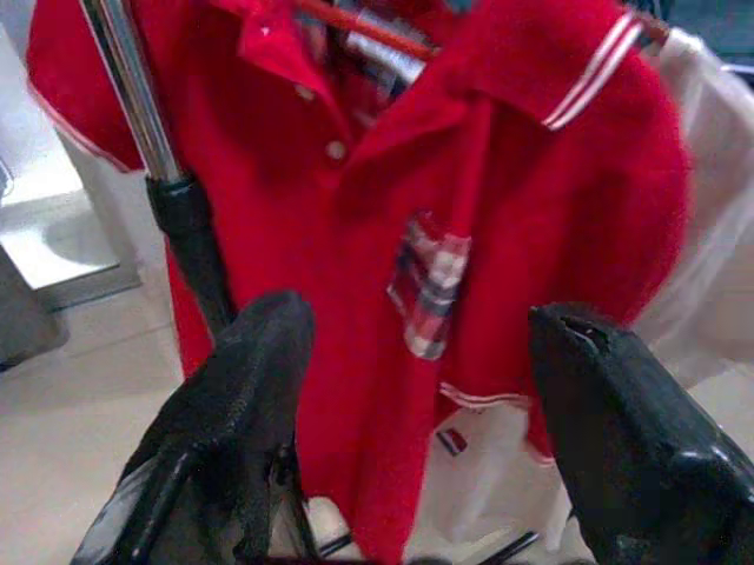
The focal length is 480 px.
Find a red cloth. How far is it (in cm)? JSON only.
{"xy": [520, 185], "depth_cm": 23.1}
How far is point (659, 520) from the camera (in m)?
0.062
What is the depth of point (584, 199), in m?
0.220
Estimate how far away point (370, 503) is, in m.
0.477
